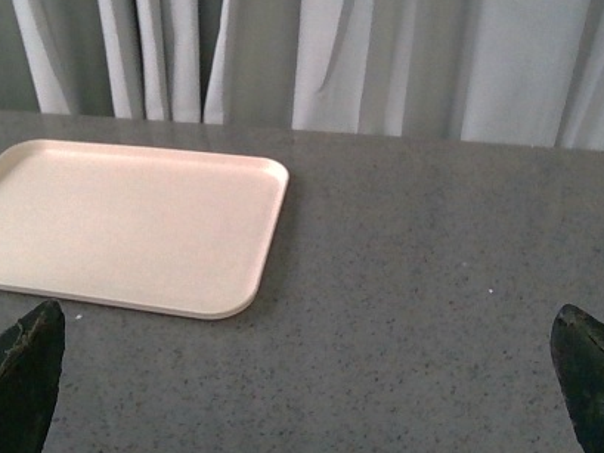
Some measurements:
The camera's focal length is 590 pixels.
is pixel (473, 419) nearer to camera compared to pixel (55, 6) yes
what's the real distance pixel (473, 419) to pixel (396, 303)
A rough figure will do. ~11 centimetres
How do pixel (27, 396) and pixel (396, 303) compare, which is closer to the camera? pixel (27, 396)
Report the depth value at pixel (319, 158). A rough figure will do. ~63 centimetres
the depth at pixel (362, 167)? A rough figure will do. ~62 centimetres
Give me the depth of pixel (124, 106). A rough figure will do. ~69 centimetres
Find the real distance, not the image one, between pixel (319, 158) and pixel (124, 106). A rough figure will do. ~25 centimetres
